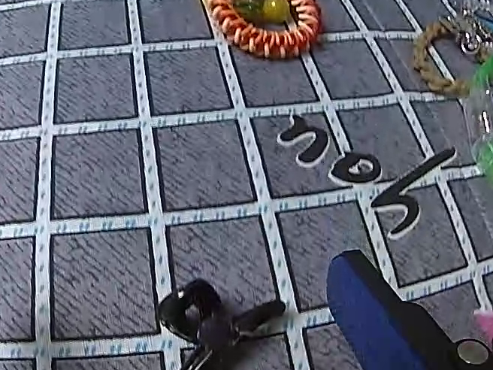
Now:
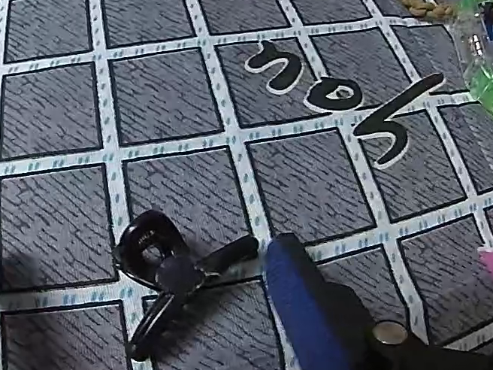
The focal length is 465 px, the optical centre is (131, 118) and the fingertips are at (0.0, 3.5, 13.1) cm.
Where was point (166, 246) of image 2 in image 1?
[207, 308]
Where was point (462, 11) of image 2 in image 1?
[475, 88]
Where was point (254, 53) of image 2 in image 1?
[285, 127]
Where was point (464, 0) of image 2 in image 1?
[477, 76]
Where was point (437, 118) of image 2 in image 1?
[446, 191]
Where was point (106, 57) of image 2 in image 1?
[150, 124]
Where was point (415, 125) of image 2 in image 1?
[426, 198]
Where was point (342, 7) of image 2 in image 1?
[366, 82]
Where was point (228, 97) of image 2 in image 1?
[261, 169]
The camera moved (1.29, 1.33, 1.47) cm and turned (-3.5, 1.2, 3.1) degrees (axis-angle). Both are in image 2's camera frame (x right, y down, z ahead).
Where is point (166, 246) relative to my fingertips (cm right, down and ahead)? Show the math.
Match in image 1: (207, 308)
Lens distortion: too large to triangulate
Depth by eye ≈ 10.8 cm
Right of the camera = (x - centre x) * depth / focal length = (166 - 131) * 10.8 / 465 = 0.8 cm
Down from the camera = (y - centre y) * depth / focal length = (246 - 118) * 10.8 / 465 = 3.0 cm
Offset = (right, down, depth) - fingertips = (0.8, 3.0, 10.8) - (0.0, 3.5, 13.1) = (0.8, -0.5, -2.3) cm
Between the fingers? yes
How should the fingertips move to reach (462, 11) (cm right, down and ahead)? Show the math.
Match in image 1: (475, 88)
Lens distortion: too large to triangulate
Depth by eye ≈ 16.3 cm
Right of the camera ≈ 14.6 cm
Down from the camera ≈ -4.7 cm
Offset = (right, down, depth) - fingertips = (14.6, -4.7, 16.3) - (0.0, 3.5, 13.1) = (14.6, -8.2, 3.2) cm
Between the fingers? no
